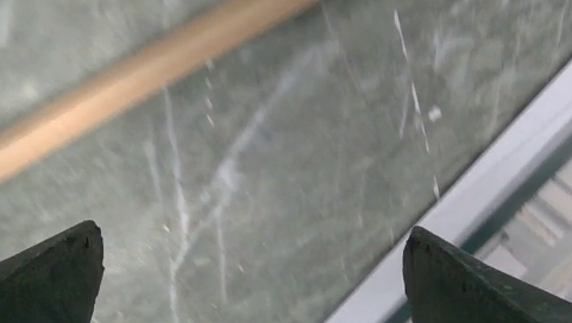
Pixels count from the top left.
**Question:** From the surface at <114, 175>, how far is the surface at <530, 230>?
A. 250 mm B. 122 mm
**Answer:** A

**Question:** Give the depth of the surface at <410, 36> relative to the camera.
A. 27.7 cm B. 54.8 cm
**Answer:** A

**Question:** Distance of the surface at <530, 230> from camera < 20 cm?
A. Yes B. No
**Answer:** B

